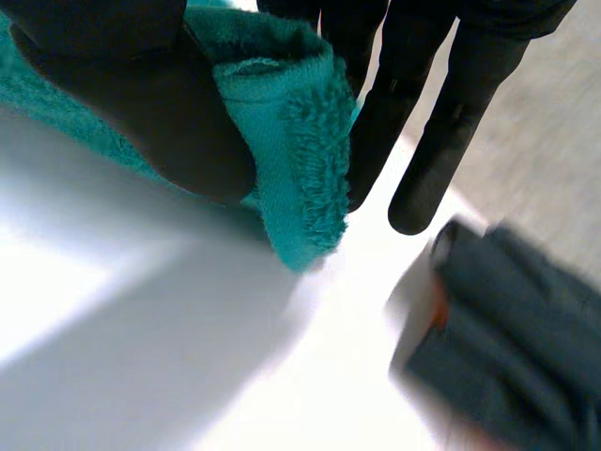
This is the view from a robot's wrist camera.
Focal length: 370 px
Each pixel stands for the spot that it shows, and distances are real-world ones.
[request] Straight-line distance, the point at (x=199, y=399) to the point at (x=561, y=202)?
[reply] 59.5 centimetres
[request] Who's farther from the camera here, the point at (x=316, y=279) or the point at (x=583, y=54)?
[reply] the point at (x=583, y=54)
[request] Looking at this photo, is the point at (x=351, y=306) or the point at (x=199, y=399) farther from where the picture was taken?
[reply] the point at (x=351, y=306)
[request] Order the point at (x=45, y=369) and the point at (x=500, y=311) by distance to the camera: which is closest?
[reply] the point at (x=45, y=369)
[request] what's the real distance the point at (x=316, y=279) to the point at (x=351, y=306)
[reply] 3.6 centimetres
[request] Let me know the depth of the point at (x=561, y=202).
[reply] 55.4 centimetres
